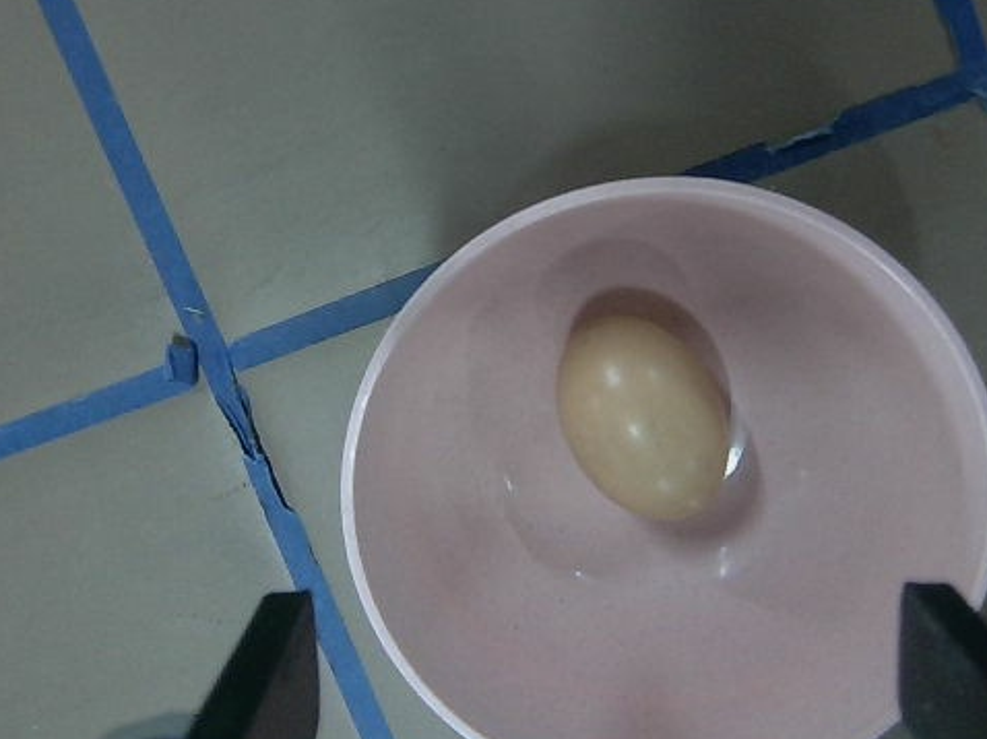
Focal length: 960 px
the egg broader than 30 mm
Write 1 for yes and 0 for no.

1

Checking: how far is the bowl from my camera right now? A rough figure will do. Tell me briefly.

266 mm.

